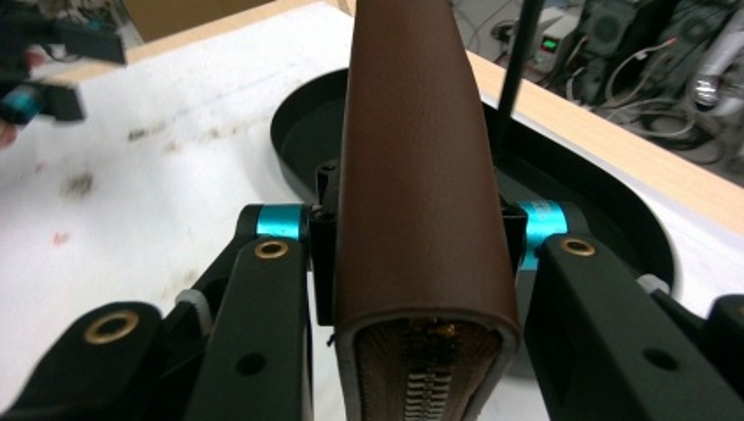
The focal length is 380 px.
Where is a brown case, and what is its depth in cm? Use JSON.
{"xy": [425, 313], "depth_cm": 6.2}
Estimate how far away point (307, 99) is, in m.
0.340
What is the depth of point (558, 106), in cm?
36.8
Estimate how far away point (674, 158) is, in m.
0.313
